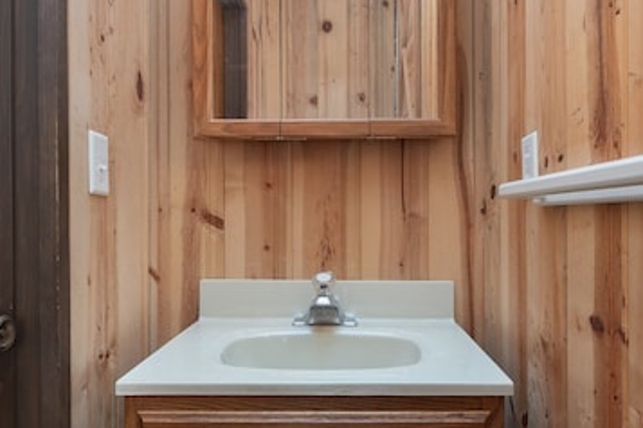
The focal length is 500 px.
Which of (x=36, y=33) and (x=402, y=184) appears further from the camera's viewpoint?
(x=402, y=184)

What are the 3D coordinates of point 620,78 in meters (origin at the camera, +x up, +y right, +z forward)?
(0.18, 0.41, 0.67)

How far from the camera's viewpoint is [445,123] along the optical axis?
1.20 meters

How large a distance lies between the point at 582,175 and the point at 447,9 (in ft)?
2.67

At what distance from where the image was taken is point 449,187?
127cm

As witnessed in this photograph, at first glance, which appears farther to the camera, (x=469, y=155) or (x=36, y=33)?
(x=469, y=155)

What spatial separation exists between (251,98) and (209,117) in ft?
0.37

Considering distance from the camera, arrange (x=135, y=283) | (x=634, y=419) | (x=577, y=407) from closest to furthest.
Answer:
(x=634, y=419) → (x=577, y=407) → (x=135, y=283)

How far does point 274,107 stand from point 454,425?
0.83 metres

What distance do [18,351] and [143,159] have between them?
528mm

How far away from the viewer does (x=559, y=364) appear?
836mm

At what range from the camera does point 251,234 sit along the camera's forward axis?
1286 millimetres

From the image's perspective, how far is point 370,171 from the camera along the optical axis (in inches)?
50.4

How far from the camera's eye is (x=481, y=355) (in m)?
0.95

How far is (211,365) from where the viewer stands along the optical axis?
905 millimetres

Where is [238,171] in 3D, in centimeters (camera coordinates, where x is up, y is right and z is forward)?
(11, -21, 129)

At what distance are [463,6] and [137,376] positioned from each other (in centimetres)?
112

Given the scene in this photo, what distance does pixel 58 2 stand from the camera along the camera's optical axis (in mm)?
882

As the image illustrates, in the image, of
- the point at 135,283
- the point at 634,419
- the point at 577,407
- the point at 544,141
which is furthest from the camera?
the point at 135,283

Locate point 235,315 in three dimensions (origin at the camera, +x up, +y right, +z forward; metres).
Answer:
(-0.26, -0.21, 1.26)

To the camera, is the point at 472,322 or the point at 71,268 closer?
the point at 71,268

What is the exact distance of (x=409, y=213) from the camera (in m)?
1.27

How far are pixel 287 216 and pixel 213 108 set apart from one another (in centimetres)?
32
